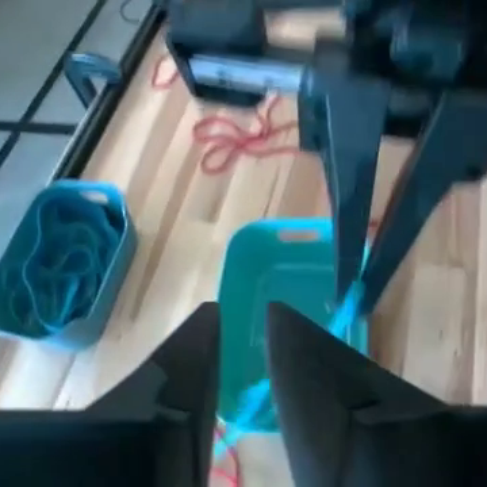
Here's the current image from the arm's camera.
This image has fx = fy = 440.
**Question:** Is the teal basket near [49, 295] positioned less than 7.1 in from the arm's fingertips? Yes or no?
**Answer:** no

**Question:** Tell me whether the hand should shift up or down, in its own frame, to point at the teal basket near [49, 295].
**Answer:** down

